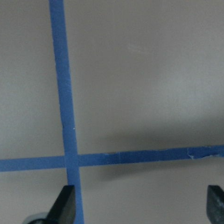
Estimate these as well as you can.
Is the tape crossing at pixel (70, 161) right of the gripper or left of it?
Easy: left.
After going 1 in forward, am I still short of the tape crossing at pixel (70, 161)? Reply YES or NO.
NO
